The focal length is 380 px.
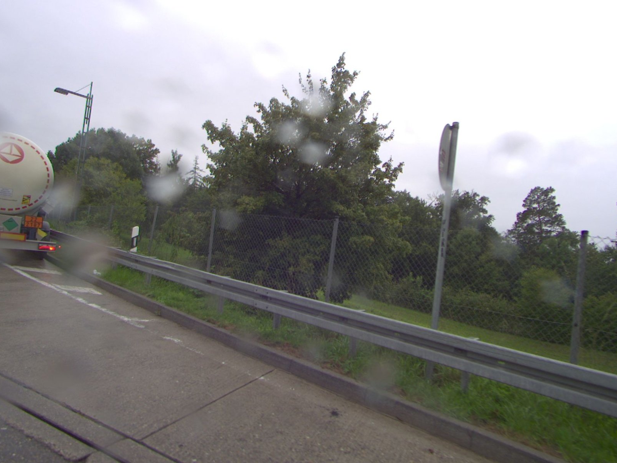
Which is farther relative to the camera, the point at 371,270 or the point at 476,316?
the point at 476,316

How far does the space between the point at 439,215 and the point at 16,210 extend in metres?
72.9

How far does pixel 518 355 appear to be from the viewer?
28.9 metres

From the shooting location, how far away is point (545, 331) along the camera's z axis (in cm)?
3581

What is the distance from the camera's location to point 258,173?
13250 millimetres

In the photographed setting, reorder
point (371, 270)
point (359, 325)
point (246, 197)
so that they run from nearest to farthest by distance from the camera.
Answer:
1. point (246, 197)
2. point (371, 270)
3. point (359, 325)

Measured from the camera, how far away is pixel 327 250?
12871mm

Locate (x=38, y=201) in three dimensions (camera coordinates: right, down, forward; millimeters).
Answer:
(-7214, -766, 9863)

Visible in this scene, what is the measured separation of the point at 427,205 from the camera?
2861 inches

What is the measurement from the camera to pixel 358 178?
1248cm

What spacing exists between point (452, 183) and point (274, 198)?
352 inches

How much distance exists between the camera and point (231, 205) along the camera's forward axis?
13335mm

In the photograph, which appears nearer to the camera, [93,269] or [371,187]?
[93,269]

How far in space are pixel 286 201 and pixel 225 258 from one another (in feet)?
10.6

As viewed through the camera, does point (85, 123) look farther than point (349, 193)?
Yes

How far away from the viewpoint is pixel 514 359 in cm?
2818

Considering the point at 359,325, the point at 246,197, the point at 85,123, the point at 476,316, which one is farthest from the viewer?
the point at 476,316

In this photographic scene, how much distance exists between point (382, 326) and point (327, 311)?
18.6 ft

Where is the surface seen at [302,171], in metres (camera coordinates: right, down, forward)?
(-0.24, -2.03, 13.42)

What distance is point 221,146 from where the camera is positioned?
13.7 metres

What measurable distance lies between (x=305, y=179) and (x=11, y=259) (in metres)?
9.46

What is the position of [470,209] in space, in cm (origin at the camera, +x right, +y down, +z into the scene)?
(2783, -362, 6719)

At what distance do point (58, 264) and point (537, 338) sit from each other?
39.0m
